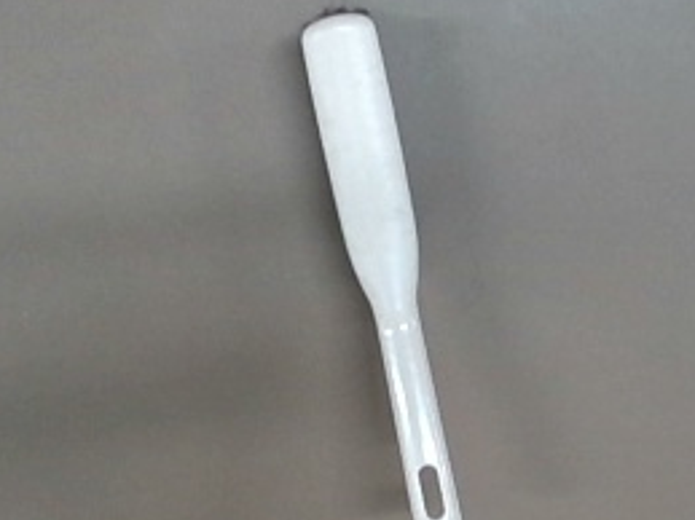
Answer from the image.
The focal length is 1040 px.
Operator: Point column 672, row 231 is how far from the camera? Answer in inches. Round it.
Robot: I'd say 23 in.
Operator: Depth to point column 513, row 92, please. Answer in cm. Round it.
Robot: Depth: 57 cm.
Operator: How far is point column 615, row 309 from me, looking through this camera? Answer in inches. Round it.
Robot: That's 23 in.
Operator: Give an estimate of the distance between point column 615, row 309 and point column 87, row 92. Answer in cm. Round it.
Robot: ~32 cm
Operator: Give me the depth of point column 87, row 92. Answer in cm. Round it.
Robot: Point column 87, row 92 sits about 58 cm away.
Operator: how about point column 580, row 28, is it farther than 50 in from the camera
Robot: No
